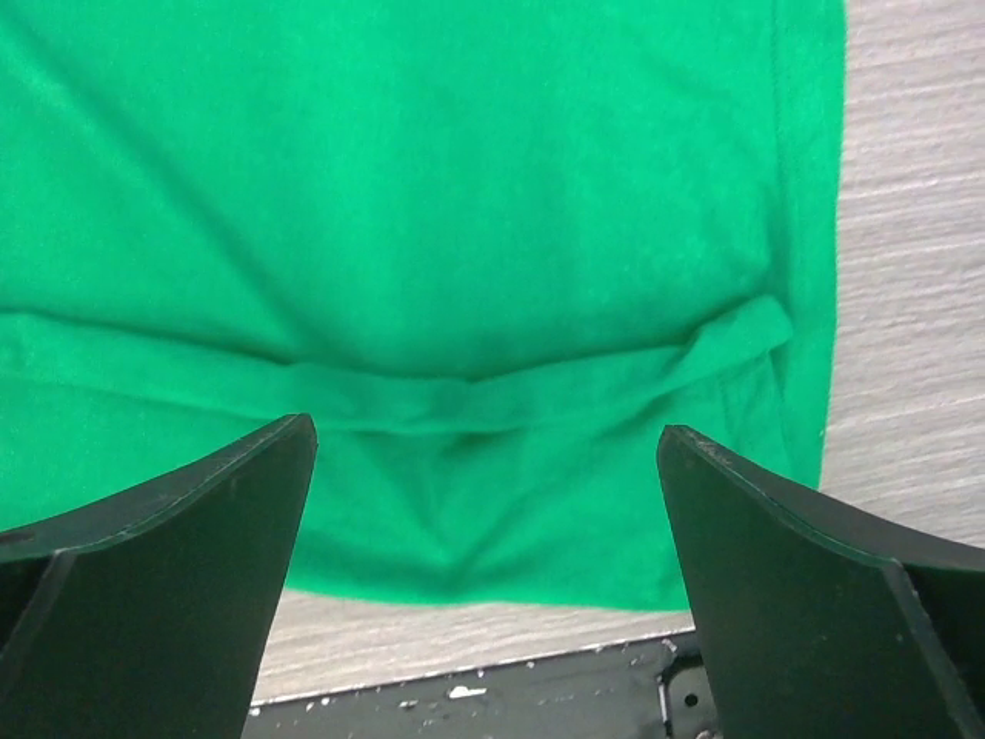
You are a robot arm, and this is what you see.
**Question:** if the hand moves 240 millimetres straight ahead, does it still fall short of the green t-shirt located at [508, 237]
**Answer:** no

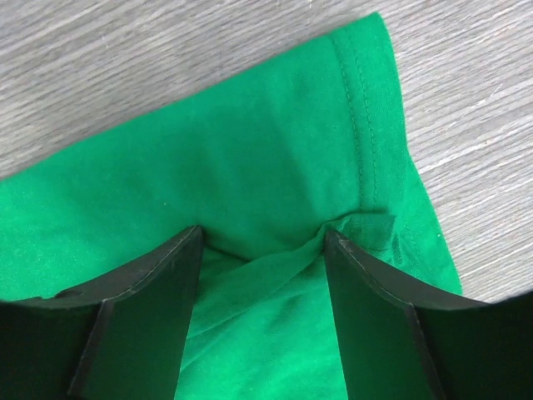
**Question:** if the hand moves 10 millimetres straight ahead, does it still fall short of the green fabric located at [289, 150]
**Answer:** yes

